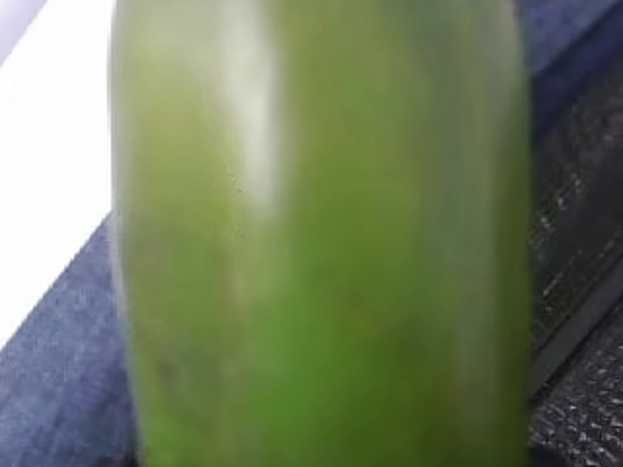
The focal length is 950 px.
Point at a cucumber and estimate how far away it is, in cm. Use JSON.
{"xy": [320, 121], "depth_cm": 7.8}
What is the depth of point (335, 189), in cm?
7.9
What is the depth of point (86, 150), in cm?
53.6
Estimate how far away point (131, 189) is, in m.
0.089
